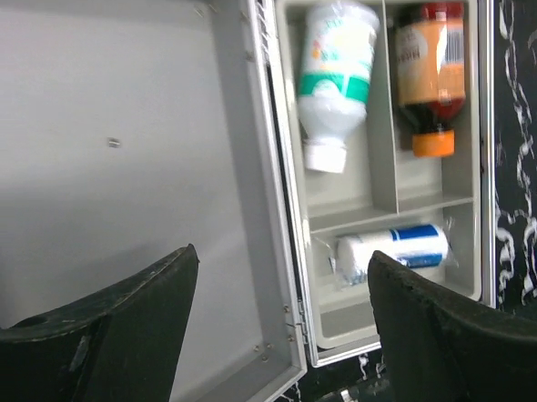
finger-to-case located at (152, 131) gap ... 10 centimeters.
the orange-capped bottle located at (430, 33) lateral side vs the fingertips ... Right.
the orange cap side relative to gripper (left/right) ... Right.
TCP lateral offset to the green label ... Right by 2 centimeters.
fingertip-to-white bottle located at (342, 26) lateral offset ... Right by 4 centimeters.
